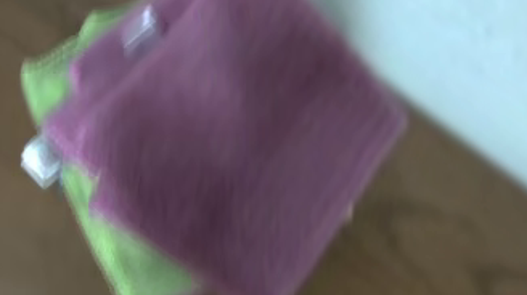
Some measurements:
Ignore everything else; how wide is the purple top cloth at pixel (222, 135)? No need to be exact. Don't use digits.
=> fifteen centimetres
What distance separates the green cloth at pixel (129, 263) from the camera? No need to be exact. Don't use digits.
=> twenty-seven centimetres
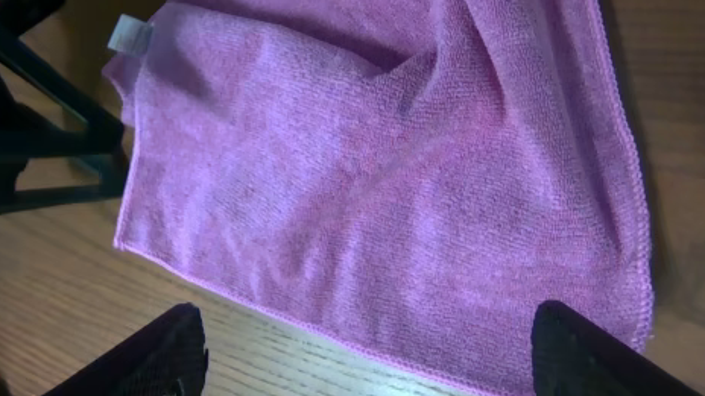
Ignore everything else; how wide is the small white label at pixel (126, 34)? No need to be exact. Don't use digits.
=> two centimetres
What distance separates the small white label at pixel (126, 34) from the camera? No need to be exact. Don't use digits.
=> twenty-seven centimetres
